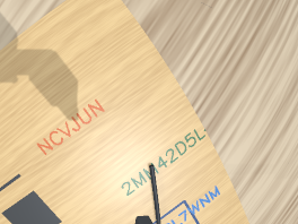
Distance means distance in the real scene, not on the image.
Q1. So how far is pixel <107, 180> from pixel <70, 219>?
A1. 48 millimeters

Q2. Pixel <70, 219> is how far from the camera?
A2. 218 millimeters

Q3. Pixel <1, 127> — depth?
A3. 188 millimeters

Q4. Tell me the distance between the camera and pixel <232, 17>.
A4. 239 millimeters

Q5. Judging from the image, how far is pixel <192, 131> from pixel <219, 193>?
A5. 75 millimeters

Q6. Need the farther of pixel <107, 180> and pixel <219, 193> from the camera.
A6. Pixel <219, 193>

